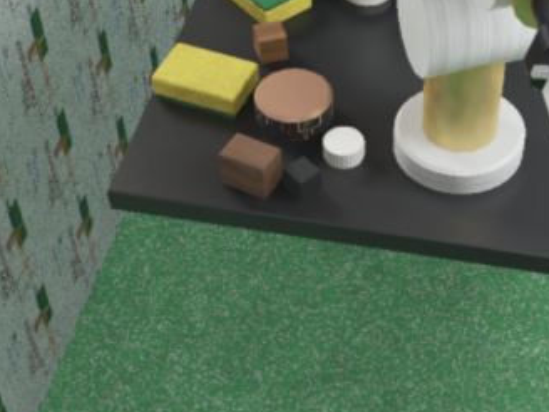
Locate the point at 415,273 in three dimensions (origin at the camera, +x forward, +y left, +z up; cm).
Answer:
(212.2, -24.8, -11.9)

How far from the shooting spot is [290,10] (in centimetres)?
146.4

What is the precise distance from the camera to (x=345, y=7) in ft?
4.854

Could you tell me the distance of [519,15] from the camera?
3.275ft

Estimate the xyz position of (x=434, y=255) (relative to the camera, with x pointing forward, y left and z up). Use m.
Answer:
(1.241, -0.164, -0.051)

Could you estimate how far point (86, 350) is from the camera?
2.050 metres

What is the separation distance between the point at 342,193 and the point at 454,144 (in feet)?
0.418

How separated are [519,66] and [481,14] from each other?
0.946 feet

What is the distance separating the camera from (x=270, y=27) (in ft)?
4.625

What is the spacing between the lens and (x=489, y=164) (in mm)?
1241

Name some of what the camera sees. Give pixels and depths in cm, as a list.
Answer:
- cap (343, 148): 128.9 cm

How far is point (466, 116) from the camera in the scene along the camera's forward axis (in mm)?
1217

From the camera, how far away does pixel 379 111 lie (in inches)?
53.31
